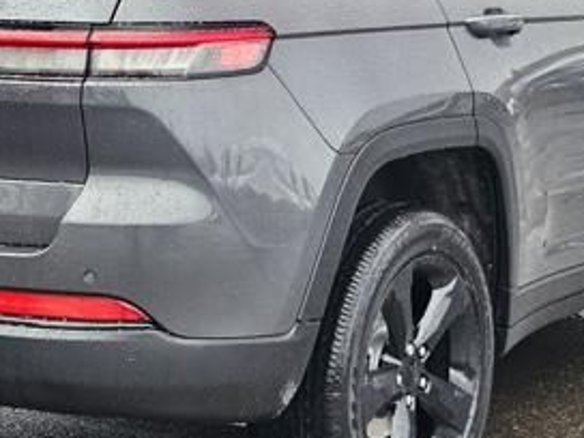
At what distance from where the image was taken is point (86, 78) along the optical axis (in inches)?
134

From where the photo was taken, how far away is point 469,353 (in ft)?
14.2

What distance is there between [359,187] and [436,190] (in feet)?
1.93

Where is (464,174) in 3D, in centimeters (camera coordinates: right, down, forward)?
(45, -12, 439)

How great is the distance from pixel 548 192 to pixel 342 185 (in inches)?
41.9

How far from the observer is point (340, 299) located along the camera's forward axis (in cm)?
387

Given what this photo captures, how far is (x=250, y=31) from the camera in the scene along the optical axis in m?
3.56

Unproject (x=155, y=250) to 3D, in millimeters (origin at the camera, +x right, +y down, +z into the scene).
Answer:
(-280, 64, 3439)

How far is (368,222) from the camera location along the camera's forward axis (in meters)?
3.99

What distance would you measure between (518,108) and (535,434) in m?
1.14

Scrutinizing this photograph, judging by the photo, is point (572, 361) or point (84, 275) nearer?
point (84, 275)

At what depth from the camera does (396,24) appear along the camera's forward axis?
3.99m

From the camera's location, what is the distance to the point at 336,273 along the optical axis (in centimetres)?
381

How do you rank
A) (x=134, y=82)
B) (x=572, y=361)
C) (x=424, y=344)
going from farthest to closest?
(x=572, y=361) > (x=424, y=344) > (x=134, y=82)

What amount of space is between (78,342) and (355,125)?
0.80 metres

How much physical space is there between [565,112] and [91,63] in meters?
1.70

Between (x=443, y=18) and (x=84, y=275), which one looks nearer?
(x=84, y=275)

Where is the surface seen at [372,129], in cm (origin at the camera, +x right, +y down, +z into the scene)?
(18, -20, 382)

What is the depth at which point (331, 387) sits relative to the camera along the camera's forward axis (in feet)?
12.5

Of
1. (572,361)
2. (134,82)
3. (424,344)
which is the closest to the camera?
(134,82)

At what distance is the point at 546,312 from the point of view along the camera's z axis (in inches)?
189

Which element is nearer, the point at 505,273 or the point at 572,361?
the point at 505,273

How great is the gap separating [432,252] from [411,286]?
3.9 inches
